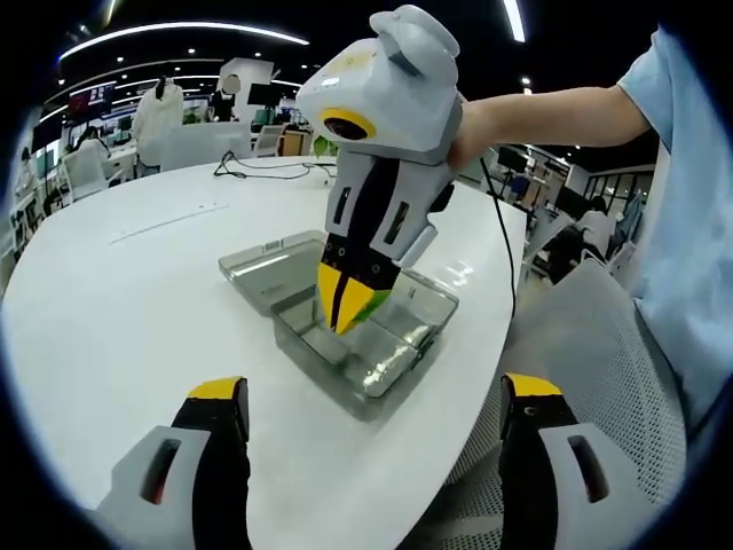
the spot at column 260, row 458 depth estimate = 117 millimeters
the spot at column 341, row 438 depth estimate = 149 millimeters
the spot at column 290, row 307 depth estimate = 206 millimeters
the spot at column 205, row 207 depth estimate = 418 millimeters
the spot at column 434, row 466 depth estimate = 138 millimeters
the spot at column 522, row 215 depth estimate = 1278 millimeters
